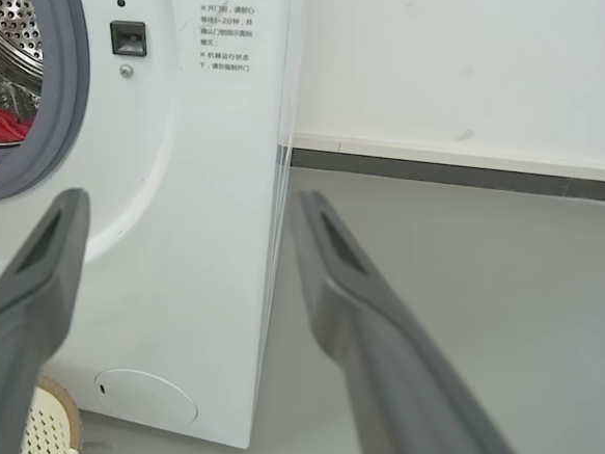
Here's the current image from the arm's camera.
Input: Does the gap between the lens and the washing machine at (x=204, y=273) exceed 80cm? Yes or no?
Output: no
